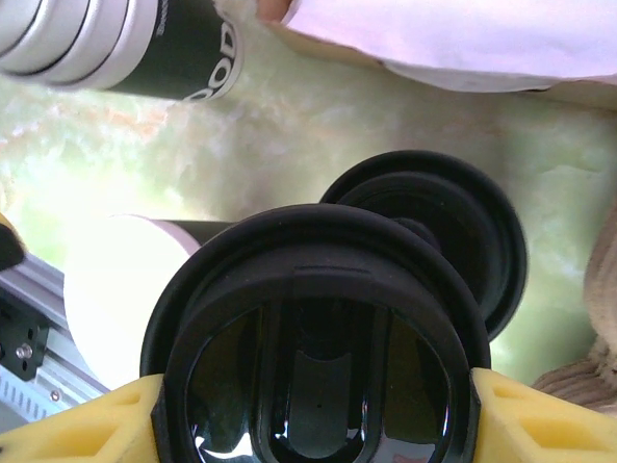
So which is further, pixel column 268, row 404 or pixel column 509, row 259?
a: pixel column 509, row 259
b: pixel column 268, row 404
a: pixel column 509, row 259
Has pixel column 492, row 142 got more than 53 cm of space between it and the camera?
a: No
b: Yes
a: No
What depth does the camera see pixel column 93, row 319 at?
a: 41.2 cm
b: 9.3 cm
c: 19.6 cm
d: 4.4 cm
c: 19.6 cm
